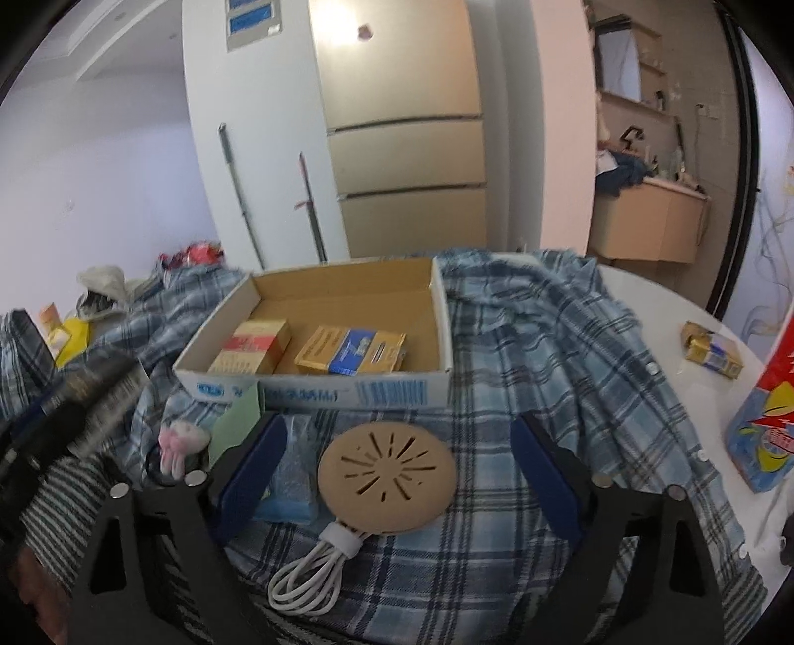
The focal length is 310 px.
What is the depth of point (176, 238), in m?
2.499
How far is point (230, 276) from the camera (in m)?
0.452
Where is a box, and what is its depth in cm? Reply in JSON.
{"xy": [335, 350], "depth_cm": 25.9}
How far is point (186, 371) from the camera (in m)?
0.219
